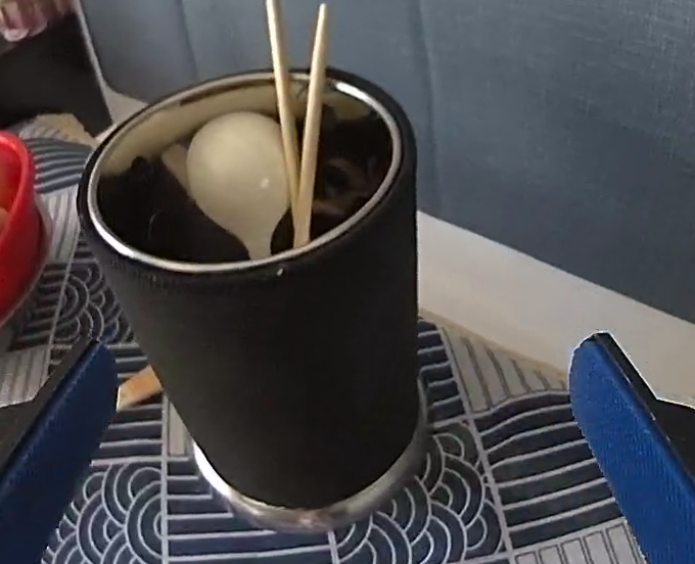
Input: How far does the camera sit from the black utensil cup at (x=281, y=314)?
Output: 6.6 inches
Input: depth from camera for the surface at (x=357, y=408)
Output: 8.5 inches
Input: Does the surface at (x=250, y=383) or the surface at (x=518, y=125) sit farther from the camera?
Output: the surface at (x=518, y=125)
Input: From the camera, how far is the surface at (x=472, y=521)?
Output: 10.2 inches
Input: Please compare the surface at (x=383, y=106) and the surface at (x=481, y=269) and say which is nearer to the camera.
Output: the surface at (x=383, y=106)
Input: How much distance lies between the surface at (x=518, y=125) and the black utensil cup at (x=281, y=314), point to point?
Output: 7.2 inches
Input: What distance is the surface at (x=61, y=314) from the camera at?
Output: 14.3 inches
